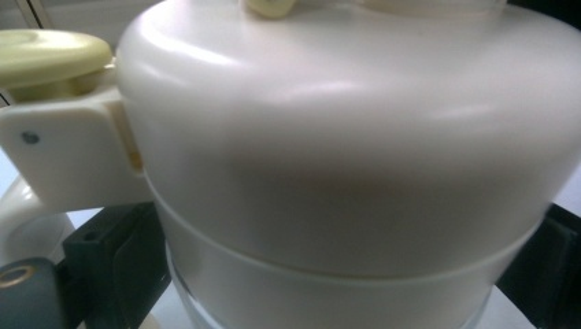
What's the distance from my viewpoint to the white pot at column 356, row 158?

~2.4 cm

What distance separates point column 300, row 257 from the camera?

~3.0 cm

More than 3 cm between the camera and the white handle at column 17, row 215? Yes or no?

yes

